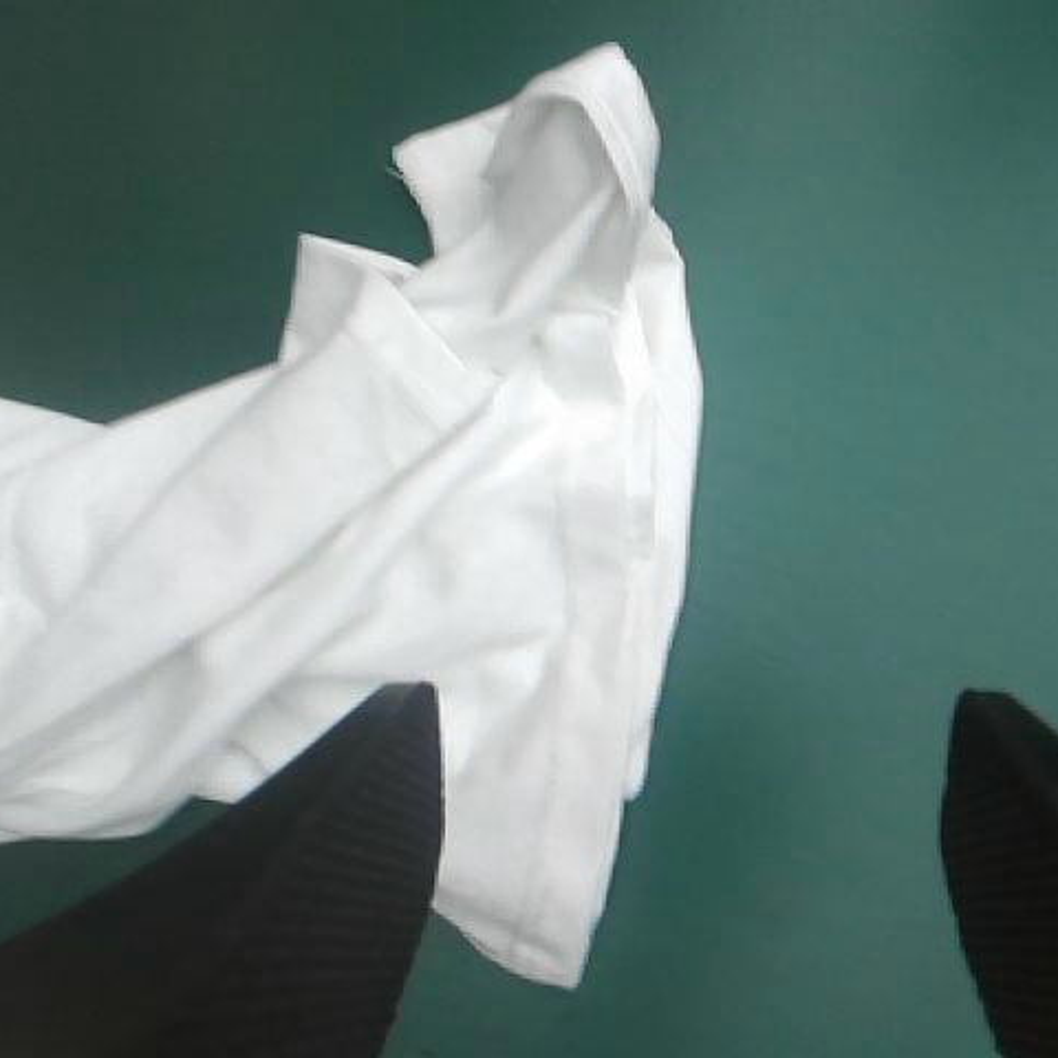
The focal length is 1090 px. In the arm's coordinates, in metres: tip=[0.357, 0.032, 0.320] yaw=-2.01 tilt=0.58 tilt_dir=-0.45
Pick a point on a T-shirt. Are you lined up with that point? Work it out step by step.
T-shirt: at (424, 508)
Going straight down, the gripper lands at: (676, 734)
Error right in the picture ~ -0.086 m
Error up in the picture ~ 0.072 m
Picture right, in the arm's axes = (cos(yaw), sin(yaw)) = (cos(-2.01), sin(-2.01)) = (-0.425, -0.905)
Picture up, in the arm's axes = (-sin(yaw), cos(yaw)) = (0.905, -0.425)
Move = error right * picture right + error up * picture up = -0.086 * (-0.425, -0.905) + 0.072 * (0.905, -0.425) = (0.102, 0.047) m
New position = tip + move = (0.357, 0.032) + (0.102, 0.047) = (0.459, 0.079) m
Length of the move = sqrt(0.102**2 + 0.047**2) = 0.112 m
Lined up (within 0.02 m)? 0.112 >= 0.02, so no
